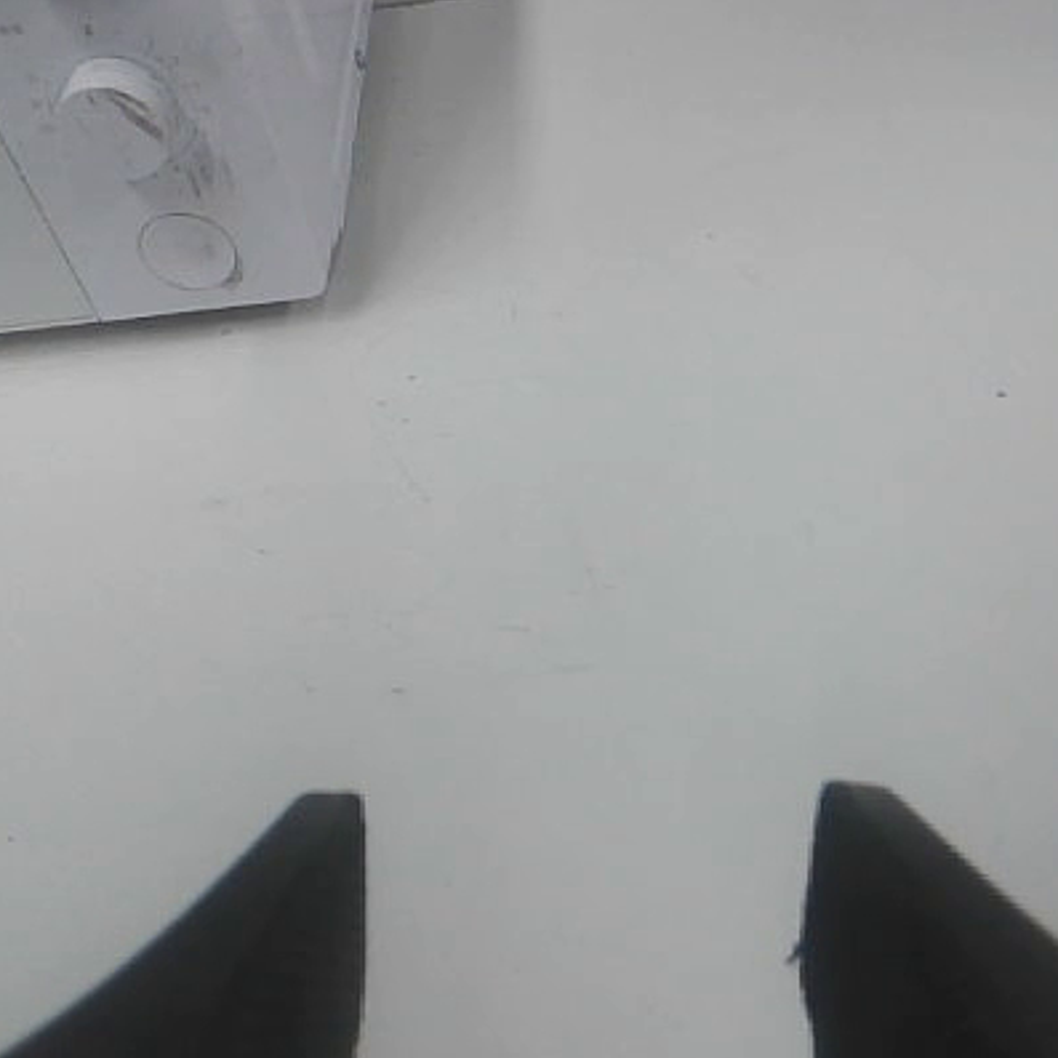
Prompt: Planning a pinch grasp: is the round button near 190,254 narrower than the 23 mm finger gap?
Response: No.

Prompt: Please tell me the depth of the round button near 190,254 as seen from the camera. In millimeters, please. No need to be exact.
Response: 509

